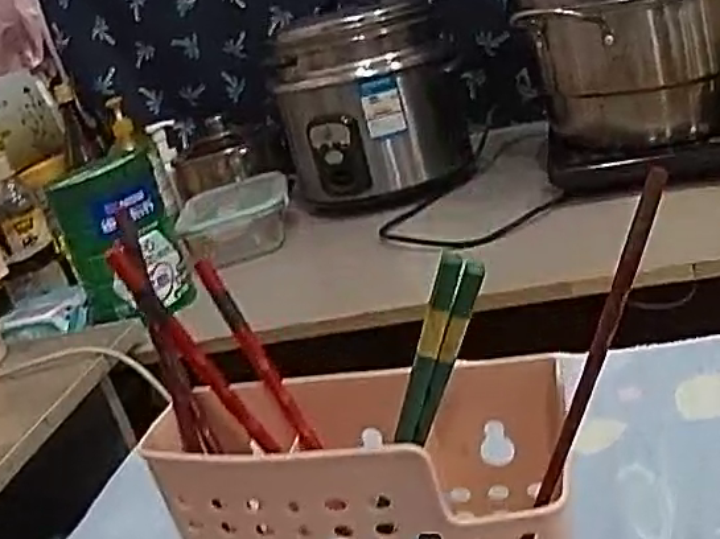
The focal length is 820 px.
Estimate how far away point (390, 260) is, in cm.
88.8
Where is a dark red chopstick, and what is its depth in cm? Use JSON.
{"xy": [206, 272], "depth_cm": 38.7}
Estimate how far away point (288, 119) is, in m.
1.035
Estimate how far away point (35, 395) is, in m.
0.734
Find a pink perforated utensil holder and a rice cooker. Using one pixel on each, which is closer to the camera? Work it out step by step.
Pink perforated utensil holder: pixel (258, 523), depth ≈ 35.4 cm
Rice cooker: pixel (375, 130), depth ≈ 99.6 cm
Comparison: 35.4 < 99.6
Answer: pink perforated utensil holder
